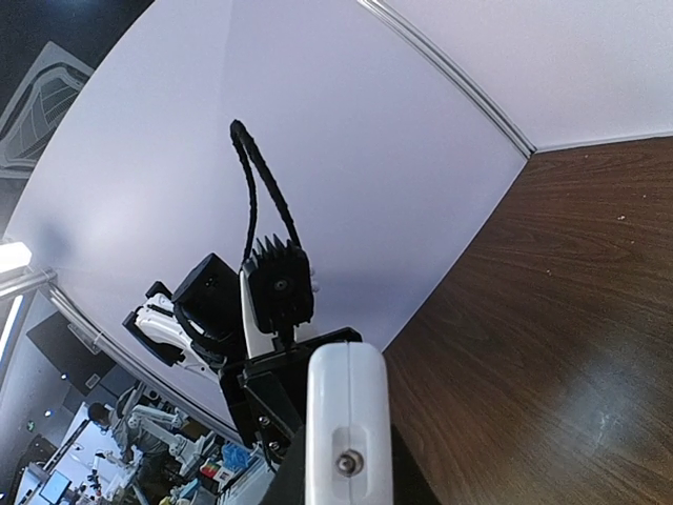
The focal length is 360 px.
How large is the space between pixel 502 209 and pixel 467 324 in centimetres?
29.2

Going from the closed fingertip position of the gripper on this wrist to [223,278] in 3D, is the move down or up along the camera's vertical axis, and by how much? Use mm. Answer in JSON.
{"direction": "up", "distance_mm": 32}

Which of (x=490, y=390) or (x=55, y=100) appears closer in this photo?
(x=490, y=390)

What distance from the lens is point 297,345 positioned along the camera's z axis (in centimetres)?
23.0

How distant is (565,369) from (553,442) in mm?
91

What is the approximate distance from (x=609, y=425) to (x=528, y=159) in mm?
712

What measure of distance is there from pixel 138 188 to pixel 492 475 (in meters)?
0.814

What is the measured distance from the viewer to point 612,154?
48.5cm

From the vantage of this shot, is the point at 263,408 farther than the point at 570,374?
No

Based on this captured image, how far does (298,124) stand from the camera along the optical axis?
72.3 centimetres

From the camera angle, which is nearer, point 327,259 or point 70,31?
point 327,259

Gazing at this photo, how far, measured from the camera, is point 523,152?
2.607 ft

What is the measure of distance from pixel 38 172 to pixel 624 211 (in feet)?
3.860

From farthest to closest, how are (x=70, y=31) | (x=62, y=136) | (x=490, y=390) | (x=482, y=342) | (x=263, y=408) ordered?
(x=70, y=31)
(x=62, y=136)
(x=482, y=342)
(x=490, y=390)
(x=263, y=408)

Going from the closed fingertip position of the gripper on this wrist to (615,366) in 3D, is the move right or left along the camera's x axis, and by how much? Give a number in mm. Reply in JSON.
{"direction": "right", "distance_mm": 289}

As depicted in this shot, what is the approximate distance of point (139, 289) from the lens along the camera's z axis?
0.711 meters

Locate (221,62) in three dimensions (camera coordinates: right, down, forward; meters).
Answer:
(-0.264, -0.413, 0.681)

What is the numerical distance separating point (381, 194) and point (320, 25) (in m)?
0.416

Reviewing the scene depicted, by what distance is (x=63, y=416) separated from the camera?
306.9 cm

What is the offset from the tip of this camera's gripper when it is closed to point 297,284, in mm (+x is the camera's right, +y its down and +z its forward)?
(-26, -36, 104)

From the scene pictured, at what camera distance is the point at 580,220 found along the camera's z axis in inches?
18.81

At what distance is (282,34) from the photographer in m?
0.692

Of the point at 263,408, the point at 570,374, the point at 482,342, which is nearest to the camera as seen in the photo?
the point at 263,408

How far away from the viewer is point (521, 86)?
628mm

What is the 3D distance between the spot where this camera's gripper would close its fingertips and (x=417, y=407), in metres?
0.495

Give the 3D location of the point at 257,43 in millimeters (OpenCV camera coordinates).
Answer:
(-187, -458, 687)

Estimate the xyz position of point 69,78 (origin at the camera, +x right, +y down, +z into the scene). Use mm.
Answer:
(-1708, -1081, 1608)
